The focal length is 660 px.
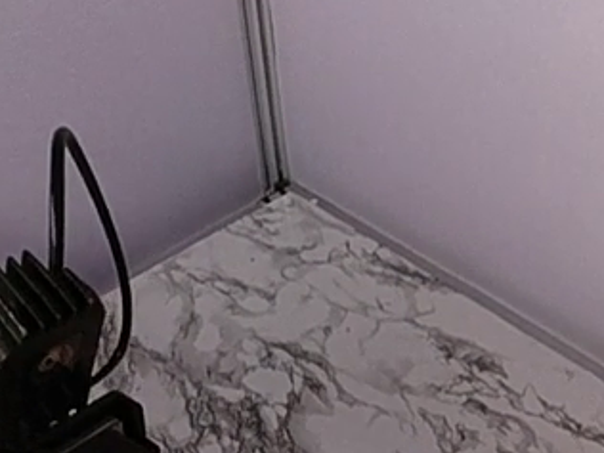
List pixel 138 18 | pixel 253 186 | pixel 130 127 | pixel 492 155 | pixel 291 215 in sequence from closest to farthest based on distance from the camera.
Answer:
pixel 492 155 → pixel 138 18 → pixel 130 127 → pixel 291 215 → pixel 253 186

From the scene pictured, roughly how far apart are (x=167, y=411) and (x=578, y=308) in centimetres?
44.6

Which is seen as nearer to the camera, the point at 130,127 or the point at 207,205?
the point at 130,127

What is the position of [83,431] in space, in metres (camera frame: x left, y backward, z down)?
(0.081, -0.225, 0.073)

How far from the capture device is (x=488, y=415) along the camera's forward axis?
60.6 centimetres

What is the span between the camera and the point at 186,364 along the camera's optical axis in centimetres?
70.2

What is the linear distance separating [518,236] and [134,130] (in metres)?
0.492

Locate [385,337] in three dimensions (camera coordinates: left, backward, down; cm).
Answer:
(-9.0, -70.8, 12.0)

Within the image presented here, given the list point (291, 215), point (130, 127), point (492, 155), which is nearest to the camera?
point (492, 155)

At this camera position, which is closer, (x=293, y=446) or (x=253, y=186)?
(x=293, y=446)

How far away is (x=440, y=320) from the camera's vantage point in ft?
2.364

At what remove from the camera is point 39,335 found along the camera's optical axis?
0.153 m

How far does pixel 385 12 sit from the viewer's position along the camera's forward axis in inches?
27.75

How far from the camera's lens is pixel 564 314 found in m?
0.677

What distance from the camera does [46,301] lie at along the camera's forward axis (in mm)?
157

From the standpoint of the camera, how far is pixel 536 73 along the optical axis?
58.3 cm

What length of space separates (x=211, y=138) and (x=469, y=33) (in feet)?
1.385

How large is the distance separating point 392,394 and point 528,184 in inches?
10.05

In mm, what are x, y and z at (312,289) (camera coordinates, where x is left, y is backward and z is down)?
(-12, -784, 75)

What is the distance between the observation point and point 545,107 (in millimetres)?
591

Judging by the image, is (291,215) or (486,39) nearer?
(486,39)

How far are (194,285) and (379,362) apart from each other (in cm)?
26.1

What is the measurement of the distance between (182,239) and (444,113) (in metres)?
0.429
